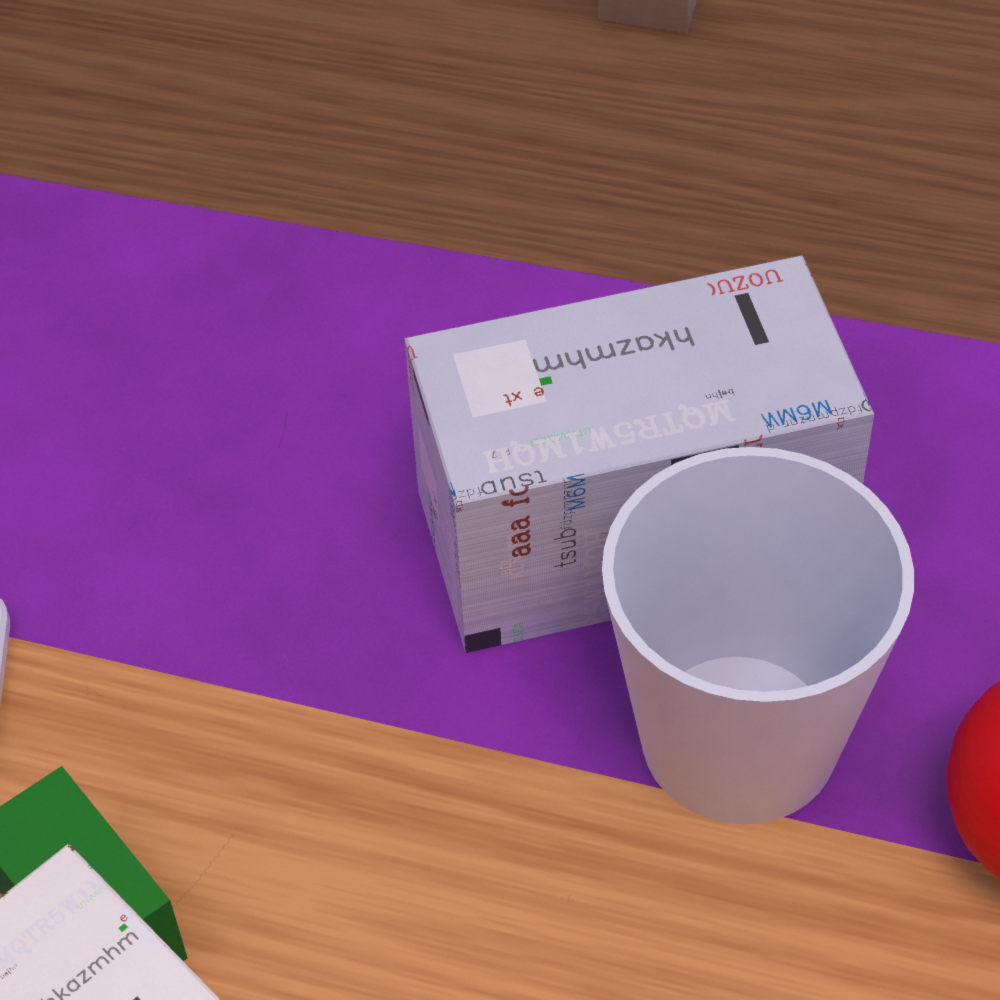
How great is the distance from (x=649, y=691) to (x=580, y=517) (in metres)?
0.07

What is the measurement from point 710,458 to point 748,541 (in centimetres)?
3.6

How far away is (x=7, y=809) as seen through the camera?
649 mm

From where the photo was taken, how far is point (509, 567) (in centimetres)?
68.8

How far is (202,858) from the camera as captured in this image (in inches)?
26.69

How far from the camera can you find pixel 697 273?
1.84m

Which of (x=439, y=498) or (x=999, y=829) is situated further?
(x=439, y=498)

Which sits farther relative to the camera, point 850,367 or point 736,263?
point 736,263

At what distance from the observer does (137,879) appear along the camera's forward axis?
63.4 centimetres

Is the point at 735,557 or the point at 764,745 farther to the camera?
the point at 735,557

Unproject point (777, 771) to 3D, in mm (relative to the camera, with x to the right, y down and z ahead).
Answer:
(77, 75, 646)

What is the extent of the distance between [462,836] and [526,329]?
150mm

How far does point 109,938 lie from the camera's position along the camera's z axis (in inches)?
18.78

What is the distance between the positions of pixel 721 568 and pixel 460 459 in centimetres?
8.4

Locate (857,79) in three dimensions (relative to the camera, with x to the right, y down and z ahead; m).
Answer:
(0.301, -0.353, 1.965)

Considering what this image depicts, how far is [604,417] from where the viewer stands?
0.67m

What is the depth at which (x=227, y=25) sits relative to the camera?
202.6 centimetres
